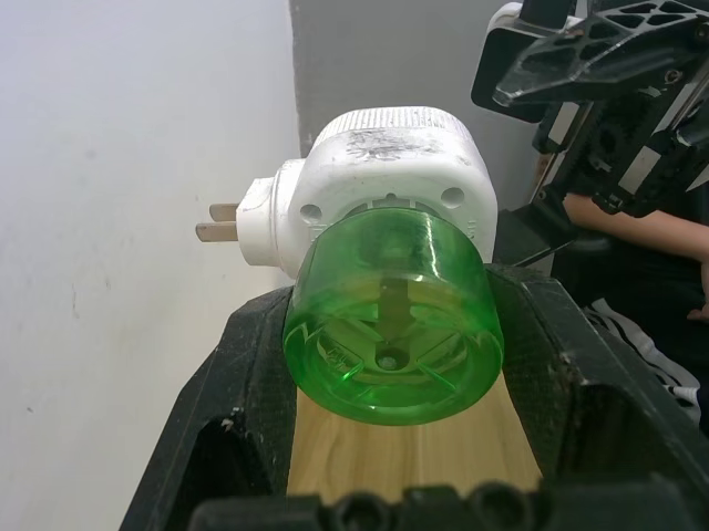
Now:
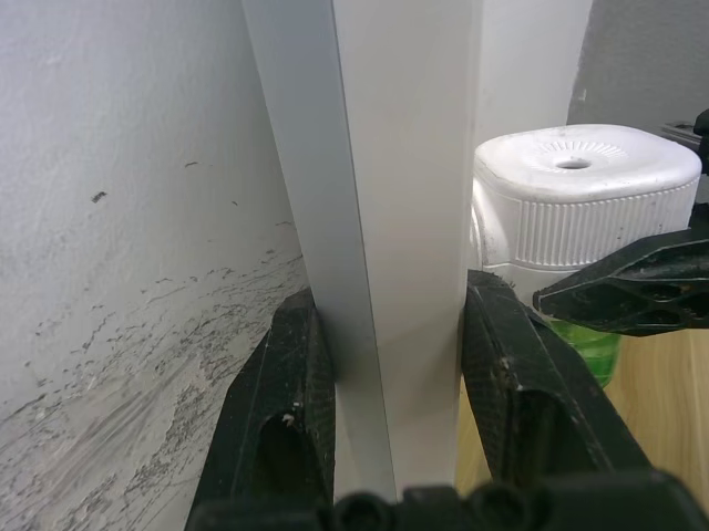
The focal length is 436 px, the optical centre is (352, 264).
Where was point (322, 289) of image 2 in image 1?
moved
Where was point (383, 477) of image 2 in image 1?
out of view
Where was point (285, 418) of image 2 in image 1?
on the gripper
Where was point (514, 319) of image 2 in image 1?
on the gripper
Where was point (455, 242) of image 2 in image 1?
moved
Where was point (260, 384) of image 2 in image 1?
on the gripper
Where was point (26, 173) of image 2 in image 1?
out of view
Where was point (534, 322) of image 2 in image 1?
on the gripper
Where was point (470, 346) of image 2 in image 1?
on the gripper
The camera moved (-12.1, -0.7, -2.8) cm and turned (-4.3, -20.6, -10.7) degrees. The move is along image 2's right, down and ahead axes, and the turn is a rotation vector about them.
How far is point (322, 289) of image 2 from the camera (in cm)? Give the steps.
In image 1: it moved, so can't triangulate
Depth by eye ≈ 7.8 cm
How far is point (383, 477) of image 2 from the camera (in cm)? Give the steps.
In image 1: out of view, so can't triangulate
Depth by eye ≈ 10.7 cm
